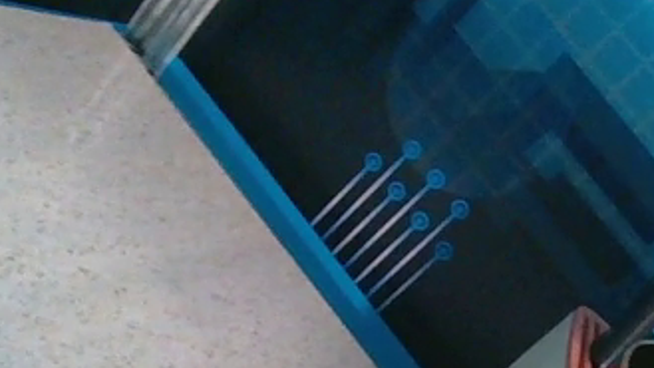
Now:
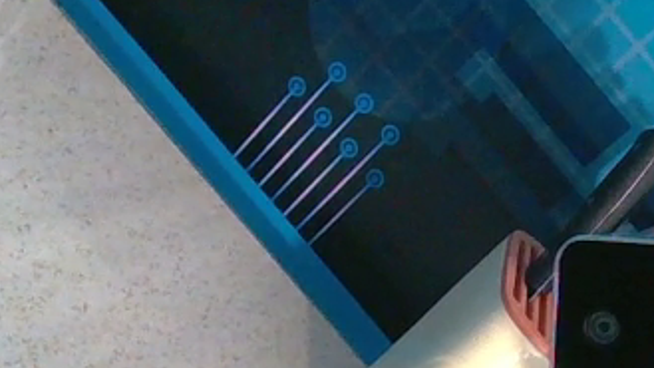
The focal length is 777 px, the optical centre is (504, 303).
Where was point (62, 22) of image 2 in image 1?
[162, 101]
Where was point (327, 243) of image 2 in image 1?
[394, 311]
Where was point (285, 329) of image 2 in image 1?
out of view
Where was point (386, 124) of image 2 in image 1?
[456, 199]
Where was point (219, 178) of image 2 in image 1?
[296, 246]
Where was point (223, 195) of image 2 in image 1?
[299, 263]
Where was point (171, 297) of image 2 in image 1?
[249, 360]
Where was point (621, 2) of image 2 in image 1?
out of view
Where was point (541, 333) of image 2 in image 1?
out of view
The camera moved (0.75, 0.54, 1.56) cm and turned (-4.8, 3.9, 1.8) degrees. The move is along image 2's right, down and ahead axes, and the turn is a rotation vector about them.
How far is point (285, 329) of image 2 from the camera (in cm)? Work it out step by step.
In image 1: out of view, so can't triangulate
Estimated depth ~ 62.2 cm
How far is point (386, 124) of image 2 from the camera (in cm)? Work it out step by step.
In image 1: (456, 199)
Lens distortion: small
Corrected for the turn = (456, 199) rotated by (4.8, -3.9, -1.8) degrees = (397, 133)
Disparity in x = 397 - 386 = 11 px
Pixels from centre = 397 - 504 = -107 px
Depth = (focal length * move right - pixels from centre * move ahead) / disparity = (777 * 0.75 - (-107) * 1.56) / 11 = (582.75 - (-166.92)) / 11 = 749.67 / 11 = 68.2 cm
